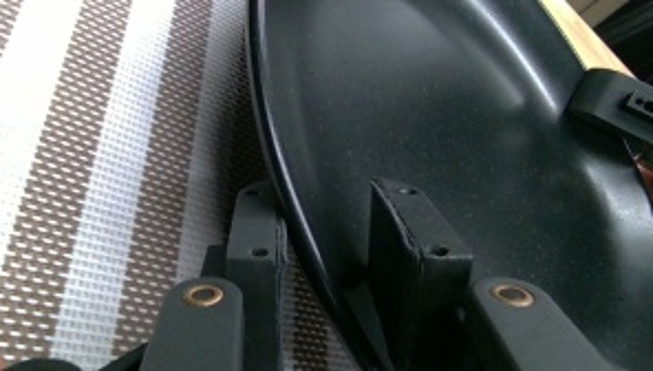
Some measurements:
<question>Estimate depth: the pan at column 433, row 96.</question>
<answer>Estimated at 19.4 cm.</answer>
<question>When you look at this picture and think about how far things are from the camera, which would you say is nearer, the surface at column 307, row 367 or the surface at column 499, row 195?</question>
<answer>Going with the surface at column 307, row 367.</answer>
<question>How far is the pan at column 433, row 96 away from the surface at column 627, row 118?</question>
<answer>Straight line: 9.5 cm.</answer>
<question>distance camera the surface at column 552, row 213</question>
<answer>It's about 20.9 cm away.</answer>
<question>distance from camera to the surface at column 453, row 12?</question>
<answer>The surface at column 453, row 12 sits about 21.6 cm away.</answer>
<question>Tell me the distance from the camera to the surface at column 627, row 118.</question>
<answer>Depth: 22.3 cm.</answer>
